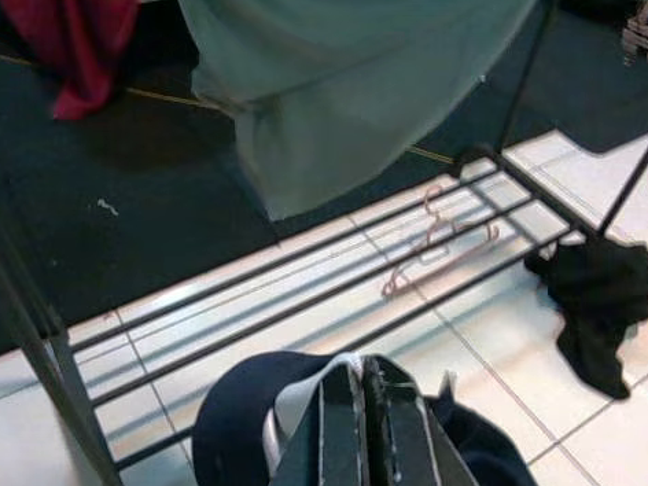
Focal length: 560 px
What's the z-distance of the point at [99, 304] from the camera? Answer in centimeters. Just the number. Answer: 105.1
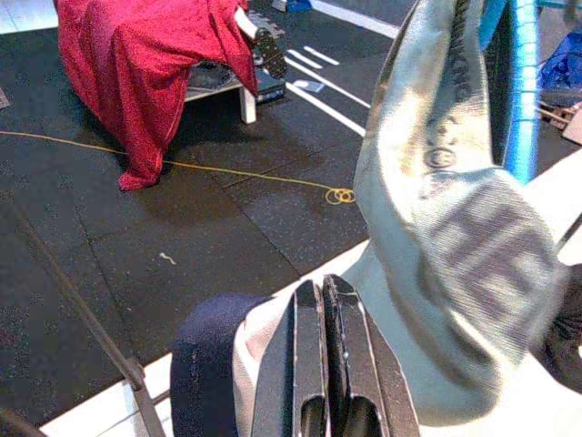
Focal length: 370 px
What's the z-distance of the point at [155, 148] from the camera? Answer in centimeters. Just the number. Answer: 123.6
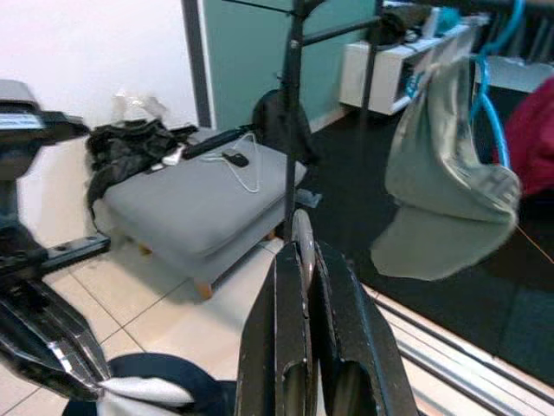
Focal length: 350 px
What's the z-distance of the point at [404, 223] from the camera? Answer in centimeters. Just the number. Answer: 49.6
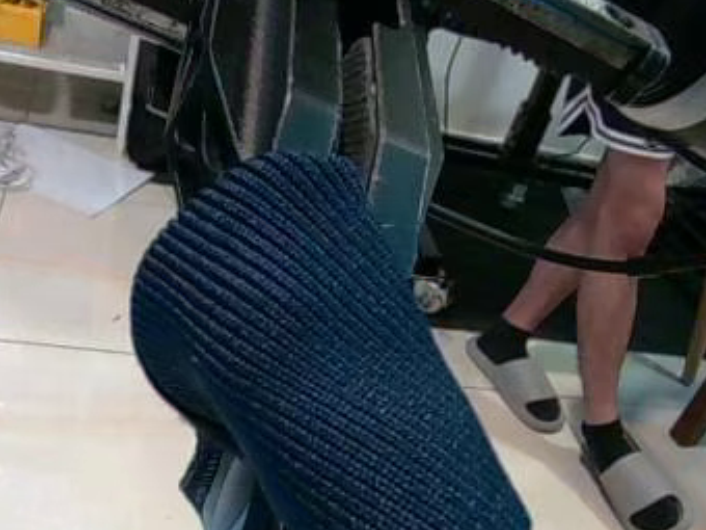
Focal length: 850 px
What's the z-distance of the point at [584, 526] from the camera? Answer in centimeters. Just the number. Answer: 137.1
